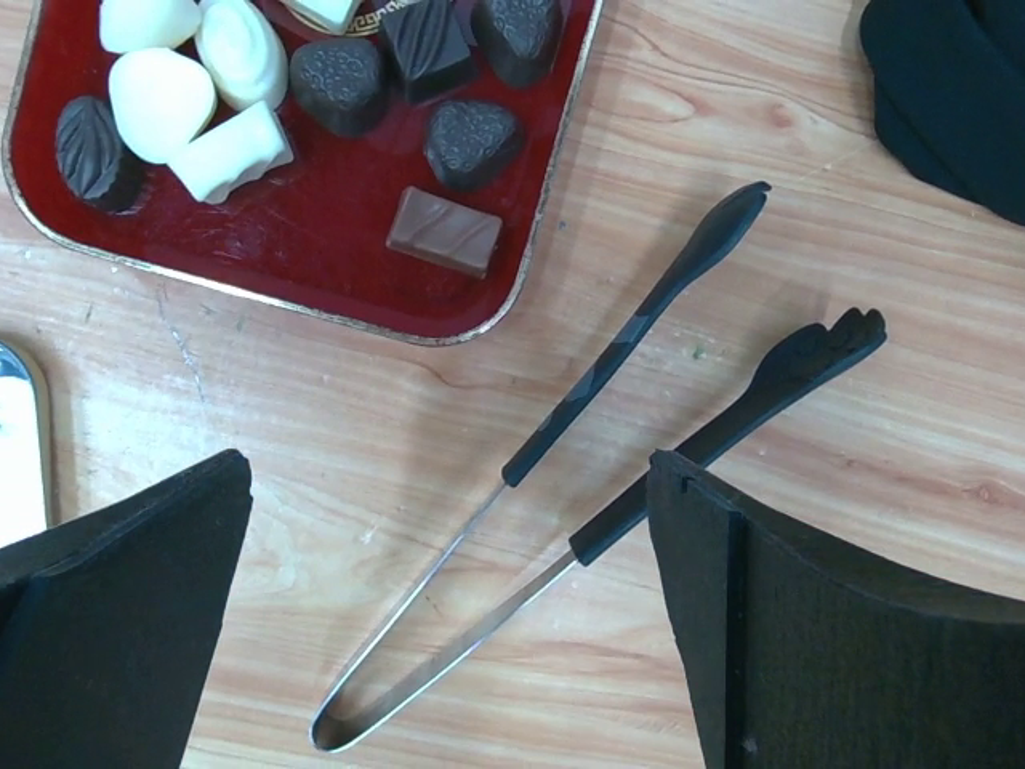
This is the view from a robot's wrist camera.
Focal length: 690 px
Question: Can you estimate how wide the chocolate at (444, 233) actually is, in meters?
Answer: 0.021 m.

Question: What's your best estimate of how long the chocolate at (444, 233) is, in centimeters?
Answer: 3.3 cm.

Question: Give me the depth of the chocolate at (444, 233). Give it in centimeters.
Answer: 22.3 cm.

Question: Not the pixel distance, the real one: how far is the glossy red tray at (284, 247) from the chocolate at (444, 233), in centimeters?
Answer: 5.7 cm.

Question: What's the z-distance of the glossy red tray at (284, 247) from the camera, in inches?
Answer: 9.3 in.

